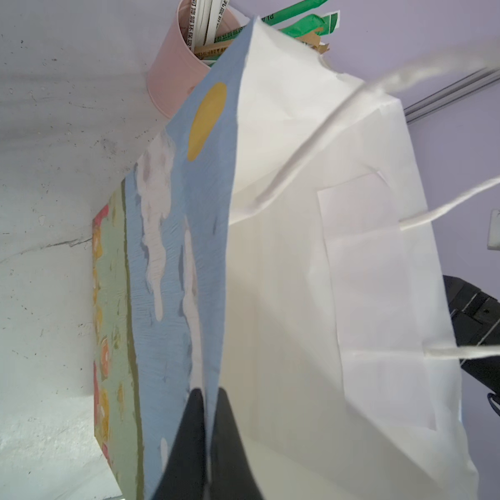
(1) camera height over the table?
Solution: The camera is at 36.9 centimetres.
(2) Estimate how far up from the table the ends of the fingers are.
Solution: The tips are 28.1 centimetres up.
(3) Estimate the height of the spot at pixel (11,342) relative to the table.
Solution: It's 0.0 centimetres up.
